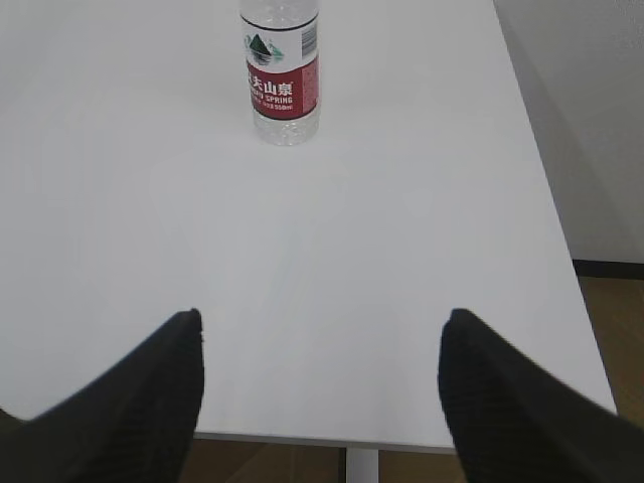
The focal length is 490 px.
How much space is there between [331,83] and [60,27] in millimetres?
331

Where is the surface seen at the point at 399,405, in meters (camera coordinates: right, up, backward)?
(0.051, -0.122, -0.332)

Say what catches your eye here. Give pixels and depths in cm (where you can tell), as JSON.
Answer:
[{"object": "bottle", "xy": [282, 74], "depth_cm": 41.1}, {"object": "white leg", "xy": [362, 464]}]

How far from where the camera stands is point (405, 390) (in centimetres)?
33.8

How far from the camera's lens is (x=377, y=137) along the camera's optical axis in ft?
1.604

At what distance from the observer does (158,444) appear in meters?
0.088

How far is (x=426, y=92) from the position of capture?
1.749ft

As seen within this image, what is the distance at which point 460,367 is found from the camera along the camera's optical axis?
10.5 cm

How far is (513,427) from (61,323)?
361 mm

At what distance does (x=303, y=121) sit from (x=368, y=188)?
8.8 cm

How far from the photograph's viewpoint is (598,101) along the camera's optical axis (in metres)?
0.820

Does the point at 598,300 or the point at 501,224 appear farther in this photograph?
the point at 598,300

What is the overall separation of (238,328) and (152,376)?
0.283 meters

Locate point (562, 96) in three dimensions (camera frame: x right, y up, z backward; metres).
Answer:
(0.391, 0.209, -0.816)

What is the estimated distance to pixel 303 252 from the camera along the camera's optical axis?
0.405 meters

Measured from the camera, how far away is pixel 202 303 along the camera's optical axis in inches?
14.78

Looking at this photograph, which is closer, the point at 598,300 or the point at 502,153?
the point at 502,153

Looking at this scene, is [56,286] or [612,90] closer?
[56,286]
